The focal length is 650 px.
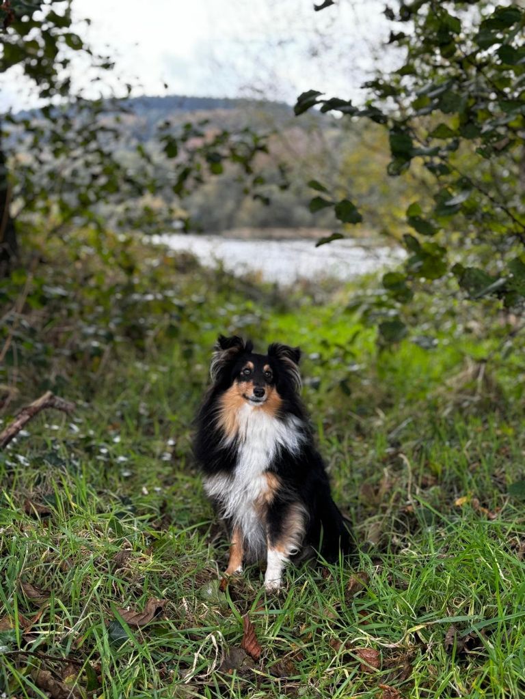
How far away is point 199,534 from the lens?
3.29 m

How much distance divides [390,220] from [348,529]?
5.12 meters

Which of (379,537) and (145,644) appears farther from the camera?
(379,537)

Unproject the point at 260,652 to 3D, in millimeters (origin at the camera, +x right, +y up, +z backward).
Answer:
(-6, -1095, -2336)

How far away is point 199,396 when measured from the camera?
200 inches

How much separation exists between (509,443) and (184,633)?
248cm

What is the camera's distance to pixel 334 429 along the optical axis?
182 inches

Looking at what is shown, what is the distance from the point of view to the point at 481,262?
5.43 metres

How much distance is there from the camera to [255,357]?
290cm

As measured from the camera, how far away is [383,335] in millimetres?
3748

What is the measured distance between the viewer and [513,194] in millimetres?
5203

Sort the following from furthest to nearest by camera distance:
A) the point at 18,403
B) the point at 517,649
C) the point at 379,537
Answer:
the point at 18,403
the point at 379,537
the point at 517,649

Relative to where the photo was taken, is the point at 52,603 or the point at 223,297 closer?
the point at 52,603

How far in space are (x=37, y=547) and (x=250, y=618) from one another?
0.87 m

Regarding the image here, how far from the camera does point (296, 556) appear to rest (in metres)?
2.97

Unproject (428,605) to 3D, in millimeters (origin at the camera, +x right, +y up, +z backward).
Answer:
(631, -970, -2451)

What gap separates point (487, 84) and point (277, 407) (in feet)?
6.34

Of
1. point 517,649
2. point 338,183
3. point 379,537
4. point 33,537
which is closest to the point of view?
point 517,649

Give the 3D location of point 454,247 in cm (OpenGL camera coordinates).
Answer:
(184, 98, -618)

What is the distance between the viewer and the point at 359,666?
2.25 metres

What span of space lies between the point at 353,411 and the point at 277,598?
2329mm

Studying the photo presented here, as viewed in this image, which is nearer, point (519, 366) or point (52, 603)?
point (52, 603)

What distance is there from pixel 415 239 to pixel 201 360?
10.0ft
